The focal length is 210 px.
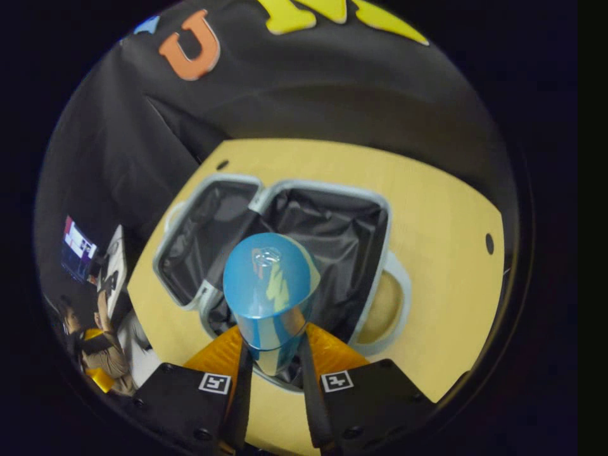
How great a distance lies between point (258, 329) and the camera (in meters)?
0.064

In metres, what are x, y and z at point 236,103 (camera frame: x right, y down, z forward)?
(-0.167, -0.405, 0.467)

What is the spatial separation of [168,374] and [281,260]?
73 millimetres

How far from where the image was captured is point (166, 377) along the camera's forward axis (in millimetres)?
46

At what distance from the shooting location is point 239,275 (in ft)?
0.221

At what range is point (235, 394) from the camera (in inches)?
2.00

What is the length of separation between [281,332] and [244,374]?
34 mm

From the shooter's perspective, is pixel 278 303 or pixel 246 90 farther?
pixel 246 90

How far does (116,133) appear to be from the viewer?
0.413 meters

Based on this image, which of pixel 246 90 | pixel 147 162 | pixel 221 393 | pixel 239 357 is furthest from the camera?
pixel 147 162

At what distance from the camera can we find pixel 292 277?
0.067m

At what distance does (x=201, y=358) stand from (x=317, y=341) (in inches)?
2.57

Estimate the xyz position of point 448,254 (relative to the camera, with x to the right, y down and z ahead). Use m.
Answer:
(0.266, 0.045, 0.308)

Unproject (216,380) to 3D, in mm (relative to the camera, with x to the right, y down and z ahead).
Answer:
(-31, 68, 54)

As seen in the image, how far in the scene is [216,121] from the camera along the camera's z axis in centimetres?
51.5

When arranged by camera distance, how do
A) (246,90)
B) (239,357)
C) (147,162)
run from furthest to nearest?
(147,162), (246,90), (239,357)

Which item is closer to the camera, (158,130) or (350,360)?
(350,360)

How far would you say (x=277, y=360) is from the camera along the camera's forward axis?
9.7 cm

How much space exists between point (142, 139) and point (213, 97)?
1.024 ft

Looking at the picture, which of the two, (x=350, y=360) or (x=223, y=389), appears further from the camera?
(x=350, y=360)

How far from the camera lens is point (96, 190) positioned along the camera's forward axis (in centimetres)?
61.3

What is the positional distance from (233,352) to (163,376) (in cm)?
4.3

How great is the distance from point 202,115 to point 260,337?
2.164ft
